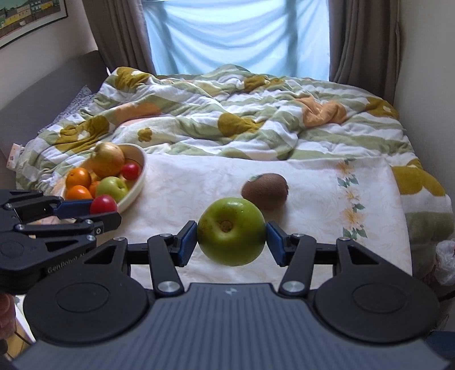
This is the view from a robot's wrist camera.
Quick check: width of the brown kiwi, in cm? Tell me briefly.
6.3 cm
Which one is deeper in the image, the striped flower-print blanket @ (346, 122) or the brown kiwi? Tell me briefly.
I think the striped flower-print blanket.
